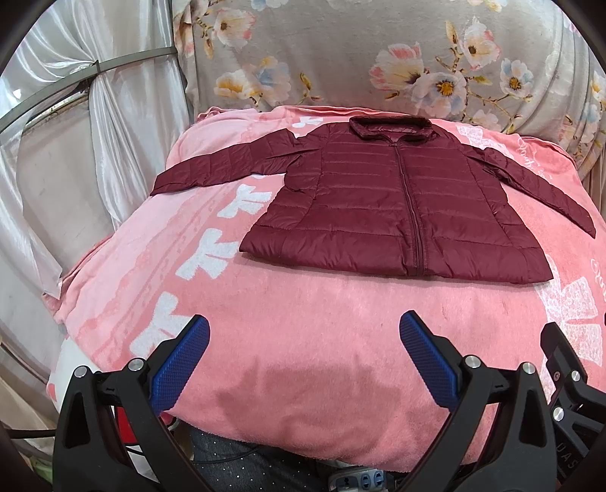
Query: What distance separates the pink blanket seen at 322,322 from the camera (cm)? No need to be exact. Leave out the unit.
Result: 26
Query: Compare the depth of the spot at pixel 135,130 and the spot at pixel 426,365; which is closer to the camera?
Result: spot at pixel 426,365
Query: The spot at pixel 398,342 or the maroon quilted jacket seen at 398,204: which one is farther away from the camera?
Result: maroon quilted jacket seen at 398,204
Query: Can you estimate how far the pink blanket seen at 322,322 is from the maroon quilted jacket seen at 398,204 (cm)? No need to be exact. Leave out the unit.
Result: 23
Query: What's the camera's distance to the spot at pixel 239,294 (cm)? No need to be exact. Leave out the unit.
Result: 31
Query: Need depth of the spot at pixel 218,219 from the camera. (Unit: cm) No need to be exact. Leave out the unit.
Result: 43
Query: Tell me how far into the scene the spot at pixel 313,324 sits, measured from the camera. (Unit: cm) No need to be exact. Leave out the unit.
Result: 26
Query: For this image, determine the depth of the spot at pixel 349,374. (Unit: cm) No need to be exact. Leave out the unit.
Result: 22
